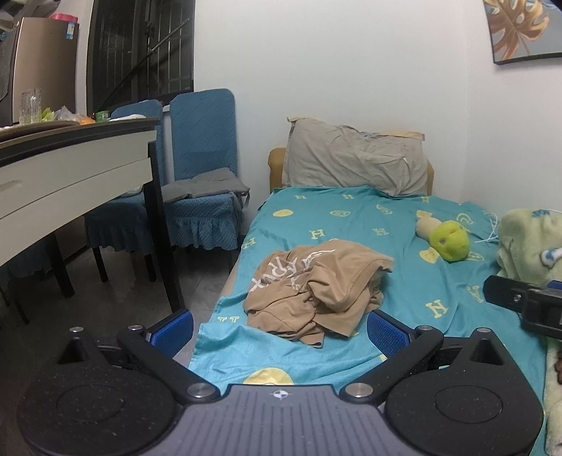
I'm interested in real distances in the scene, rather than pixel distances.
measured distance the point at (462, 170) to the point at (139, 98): 221 centimetres.
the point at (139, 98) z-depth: 161 centimetres.
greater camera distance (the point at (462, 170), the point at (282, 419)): The point at (462, 170).
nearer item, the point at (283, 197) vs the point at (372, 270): The point at (372, 270).
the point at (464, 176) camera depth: 131 centimetres.
